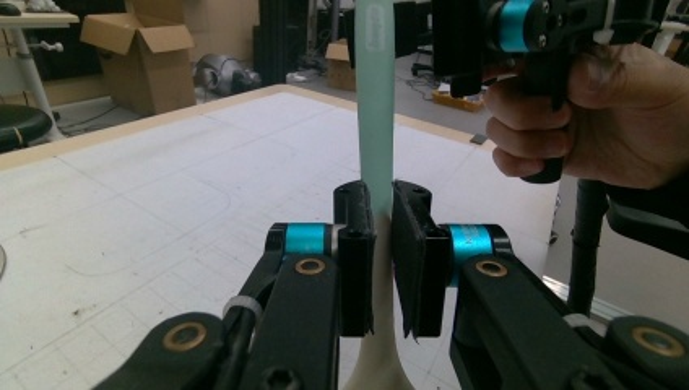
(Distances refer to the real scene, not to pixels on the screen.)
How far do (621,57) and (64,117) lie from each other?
2.632 m

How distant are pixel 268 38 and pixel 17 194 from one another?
121.7 centimetres

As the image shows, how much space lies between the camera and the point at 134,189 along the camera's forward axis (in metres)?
0.360

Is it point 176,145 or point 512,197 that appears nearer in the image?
point 512,197

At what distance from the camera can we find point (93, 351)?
210 millimetres

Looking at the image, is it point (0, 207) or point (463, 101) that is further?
point (463, 101)

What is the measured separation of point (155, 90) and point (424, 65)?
8.631ft

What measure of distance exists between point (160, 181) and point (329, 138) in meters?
0.233

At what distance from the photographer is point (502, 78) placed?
206mm

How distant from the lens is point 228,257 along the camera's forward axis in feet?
0.946

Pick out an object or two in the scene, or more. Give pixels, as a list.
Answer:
- green handle (374, 98)

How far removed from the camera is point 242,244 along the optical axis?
302mm

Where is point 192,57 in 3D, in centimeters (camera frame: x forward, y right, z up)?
(265.1, -114.9, 103.8)

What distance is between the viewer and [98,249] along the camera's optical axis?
11.13 inches

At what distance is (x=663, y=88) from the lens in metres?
0.174

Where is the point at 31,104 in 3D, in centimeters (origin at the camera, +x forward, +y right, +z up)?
(173.1, -154.8, 44.6)

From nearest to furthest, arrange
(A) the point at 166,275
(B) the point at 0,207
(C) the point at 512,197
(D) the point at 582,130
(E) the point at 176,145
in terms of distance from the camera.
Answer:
(D) the point at 582,130, (A) the point at 166,275, (B) the point at 0,207, (C) the point at 512,197, (E) the point at 176,145

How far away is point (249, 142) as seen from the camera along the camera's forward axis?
1.572ft
